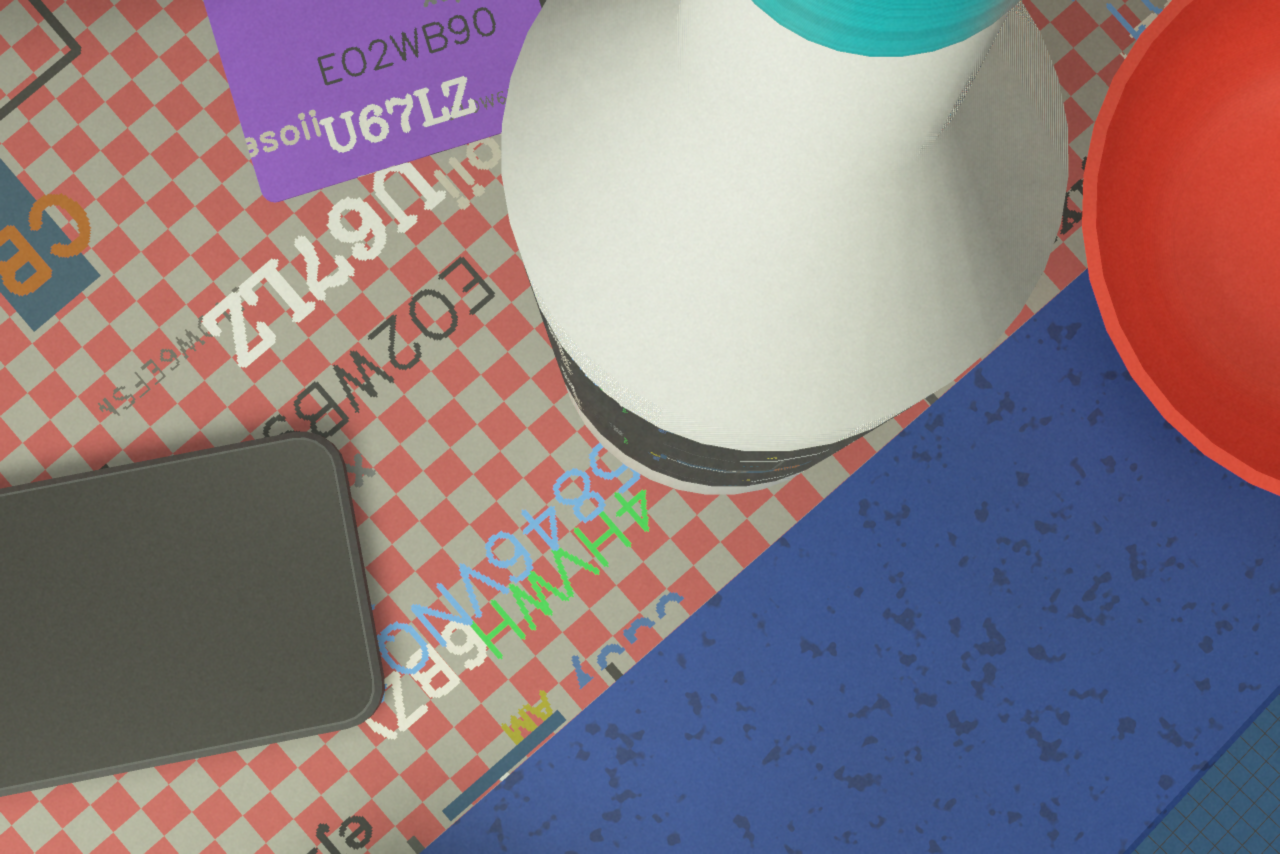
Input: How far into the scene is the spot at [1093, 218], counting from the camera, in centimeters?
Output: 39.9
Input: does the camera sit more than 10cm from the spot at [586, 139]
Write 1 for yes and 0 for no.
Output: 1
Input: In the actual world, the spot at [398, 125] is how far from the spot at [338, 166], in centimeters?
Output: 1.7
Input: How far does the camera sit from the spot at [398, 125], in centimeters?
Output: 43.8
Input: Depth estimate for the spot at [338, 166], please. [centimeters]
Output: 43.7
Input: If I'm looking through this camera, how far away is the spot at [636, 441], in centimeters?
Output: 33.7
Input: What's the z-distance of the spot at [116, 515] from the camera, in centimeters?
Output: 42.3
